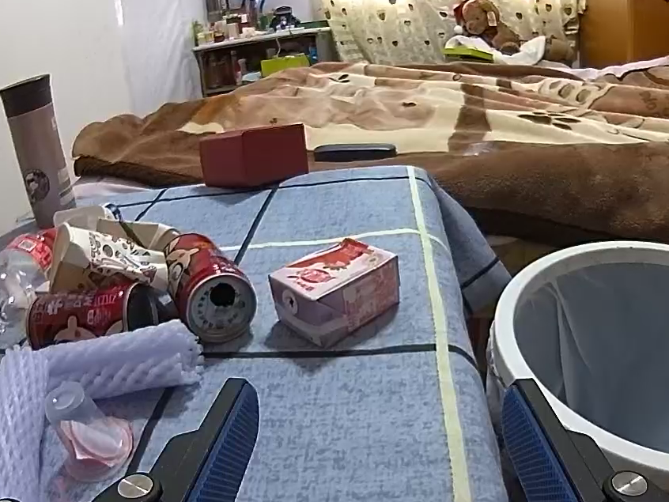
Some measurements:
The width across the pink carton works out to eighty-four millimetres.
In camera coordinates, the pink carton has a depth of two hundred eighty-three millimetres.
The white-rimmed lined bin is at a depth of three hundred forty-nine millimetres.
